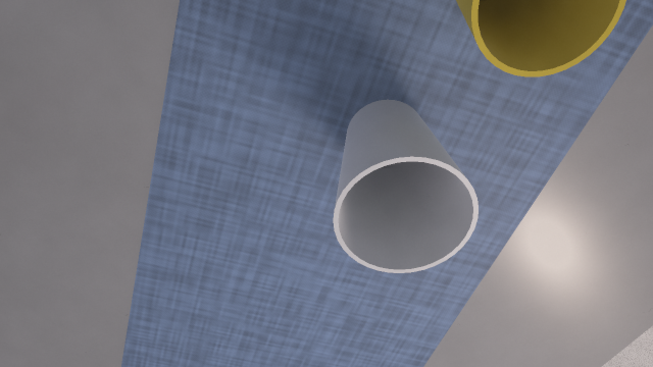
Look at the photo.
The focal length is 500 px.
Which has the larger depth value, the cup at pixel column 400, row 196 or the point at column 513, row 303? the point at column 513, row 303
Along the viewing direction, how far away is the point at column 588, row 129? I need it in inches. 15.0 inches
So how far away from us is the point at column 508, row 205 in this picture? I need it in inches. 16.5 inches
